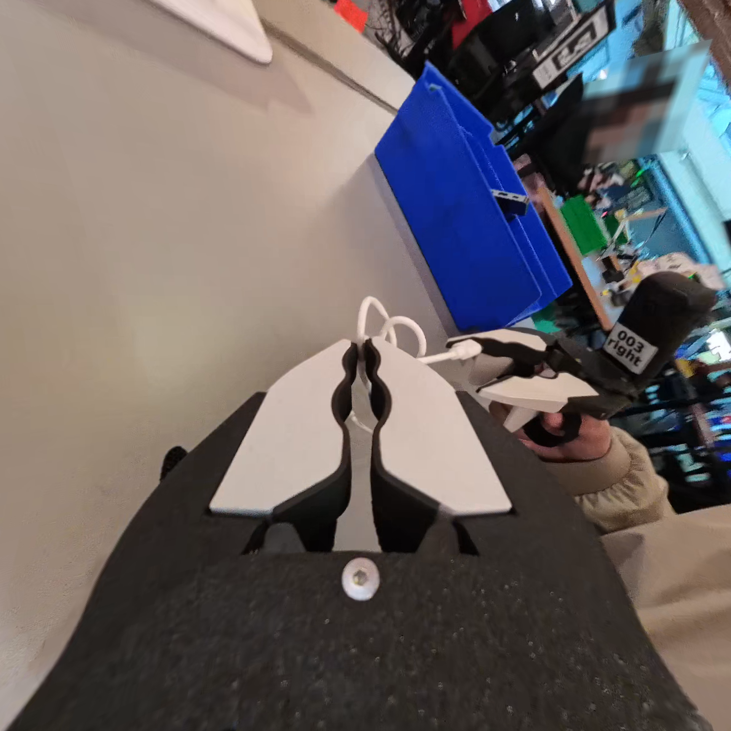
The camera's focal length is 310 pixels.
Compute the norm of the vector from the surface at x=666, y=4 to the surface at x=715, y=387.

551 centimeters

Compute the norm of the vector from the surface at x=675, y=544 to the surface at x=397, y=201.

44 centimeters

Compute the norm of the vector from the surface at x=258, y=450 to the surface at x=23, y=629.

11 centimeters

